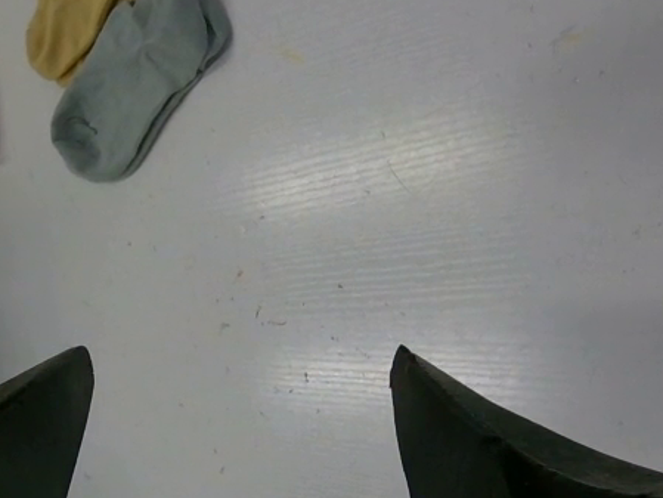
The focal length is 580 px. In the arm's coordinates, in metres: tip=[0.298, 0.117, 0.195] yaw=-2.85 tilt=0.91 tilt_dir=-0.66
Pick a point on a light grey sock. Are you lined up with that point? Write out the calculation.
Light grey sock: pixel (157, 43)
Where the gripper would land if lowered straight down: (470, 275)
Error right in the picture ≈ -0.195 m
Error up in the picture ≈ 0.134 m
Picture right, in the arm's axes = (cos(yaw), sin(yaw)) = (cos(-2.85), sin(-2.85)) = (-0.958, -0.287)
Picture up, in the arm's axes = (-sin(yaw), cos(yaw)) = (0.287, -0.958)
Move = error right × picture right + error up × picture up = -0.195 × (-0.958, -0.287) + 0.134 × (0.287, -0.958) = (0.225, -0.072) m
Target = tip + move = (0.298, 0.117) + (0.225, -0.072) = (0.523, 0.045) m
Distance to move = √(0.225² + (-0.072)²) = 0.236 m
Lined up (within 0.02 m)? 0.236 ≥ 0.02, so no
